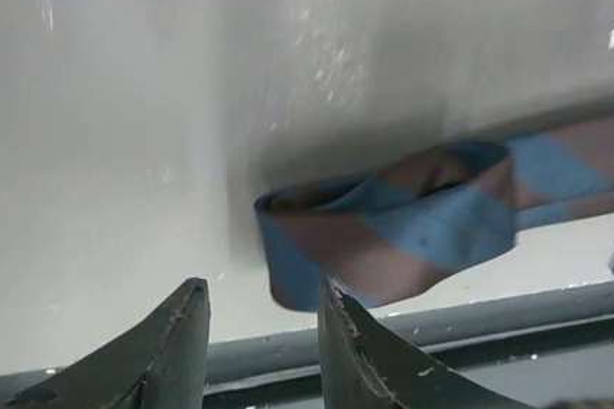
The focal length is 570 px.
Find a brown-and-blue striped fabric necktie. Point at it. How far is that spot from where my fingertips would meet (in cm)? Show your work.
Where the fingertips would meet: pixel (260, 289), depth ≈ 14.9 cm
Brown-and-blue striped fabric necktie: pixel (389, 230), depth ≈ 17.7 cm
Ahead = object depth - fingertip depth = 17.7 - 14.9 = 2.8 cm
Right of the fingertips ≈ 4.0 cm
Down from the fingertips ≈ -1.5 cm
Straight-line distance = sqrt(ahead^2 + right^2 + down^2) = sqrt(2.8^2 + 4.0^2 + (-1.5)^2) = 5.1 cm
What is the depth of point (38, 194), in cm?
18.4
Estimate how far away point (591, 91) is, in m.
0.221
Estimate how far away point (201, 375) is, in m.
0.139
